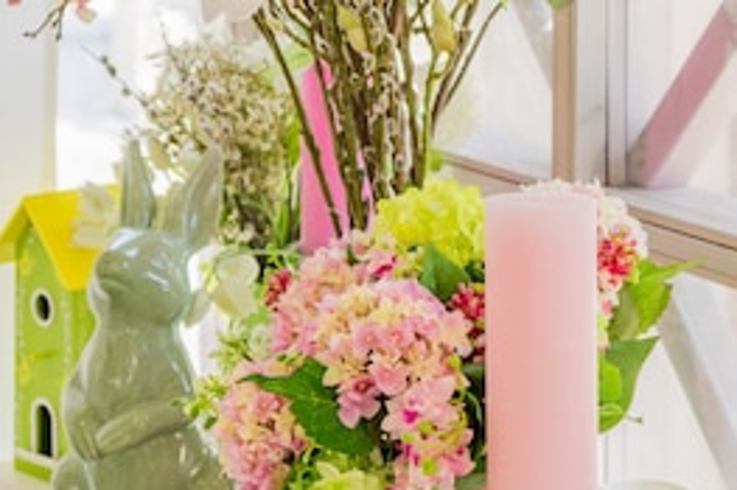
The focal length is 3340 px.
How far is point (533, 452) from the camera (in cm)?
155.5
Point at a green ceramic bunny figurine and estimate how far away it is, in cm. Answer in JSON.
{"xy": [141, 376], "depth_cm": 197.2}
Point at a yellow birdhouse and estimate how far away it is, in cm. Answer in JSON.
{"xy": [46, 317], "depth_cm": 223.9}
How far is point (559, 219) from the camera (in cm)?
154.5
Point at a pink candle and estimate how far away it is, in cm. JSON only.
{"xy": [542, 354], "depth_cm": 155.3}
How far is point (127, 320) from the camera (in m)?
1.977
